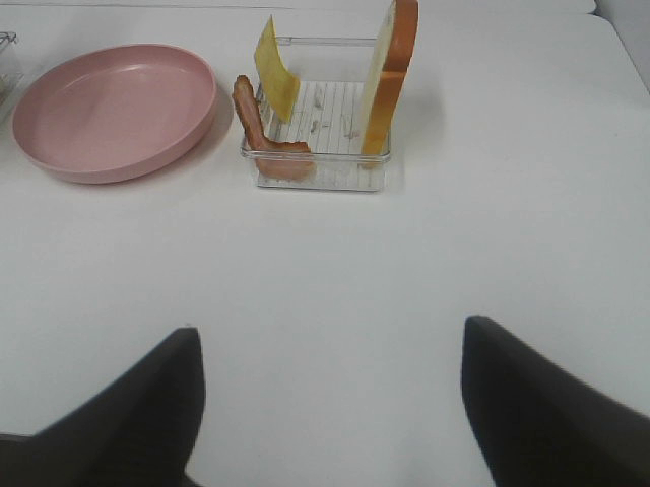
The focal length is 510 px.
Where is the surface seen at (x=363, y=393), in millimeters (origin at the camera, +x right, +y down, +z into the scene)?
(26, 117, 353)

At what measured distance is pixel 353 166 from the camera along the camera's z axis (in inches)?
17.89

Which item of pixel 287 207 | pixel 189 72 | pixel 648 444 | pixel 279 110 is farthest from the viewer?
pixel 189 72

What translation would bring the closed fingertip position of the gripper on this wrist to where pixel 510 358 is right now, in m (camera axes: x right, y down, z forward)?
(0.034, -0.006, -0.024)

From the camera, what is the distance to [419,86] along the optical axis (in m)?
0.573

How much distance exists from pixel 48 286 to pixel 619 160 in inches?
20.57

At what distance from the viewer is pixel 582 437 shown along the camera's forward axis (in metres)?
0.071

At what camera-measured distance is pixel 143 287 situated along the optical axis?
16.27 inches

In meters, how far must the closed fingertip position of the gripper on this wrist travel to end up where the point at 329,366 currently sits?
0.256

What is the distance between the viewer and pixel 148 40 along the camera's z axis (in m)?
0.643

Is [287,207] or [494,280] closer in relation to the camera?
[494,280]

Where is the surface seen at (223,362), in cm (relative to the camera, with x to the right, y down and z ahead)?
(-7.4, 10.0, 37.1)

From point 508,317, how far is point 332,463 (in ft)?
0.554

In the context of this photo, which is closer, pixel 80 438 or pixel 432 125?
pixel 80 438

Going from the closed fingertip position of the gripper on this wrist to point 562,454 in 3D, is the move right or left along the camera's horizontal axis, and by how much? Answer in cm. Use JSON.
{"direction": "right", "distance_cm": 3.5}

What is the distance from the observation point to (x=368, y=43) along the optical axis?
547mm

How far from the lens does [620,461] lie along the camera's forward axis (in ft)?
0.209

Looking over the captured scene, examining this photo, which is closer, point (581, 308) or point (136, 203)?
point (581, 308)

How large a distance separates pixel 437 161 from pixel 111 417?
1.478 ft

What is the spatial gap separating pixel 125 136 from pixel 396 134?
0.911 feet

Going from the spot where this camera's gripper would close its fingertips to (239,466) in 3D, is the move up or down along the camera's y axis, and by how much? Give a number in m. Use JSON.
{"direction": "down", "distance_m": 0.123}

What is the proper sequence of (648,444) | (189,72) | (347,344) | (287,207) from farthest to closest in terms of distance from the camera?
(189,72) > (287,207) > (347,344) > (648,444)

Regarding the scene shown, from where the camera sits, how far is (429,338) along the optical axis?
0.378m

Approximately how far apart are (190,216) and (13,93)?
0.298m

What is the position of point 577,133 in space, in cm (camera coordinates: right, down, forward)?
(25.3, -9.2, 51.6)

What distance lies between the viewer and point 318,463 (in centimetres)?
32.6

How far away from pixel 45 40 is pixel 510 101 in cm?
57.0
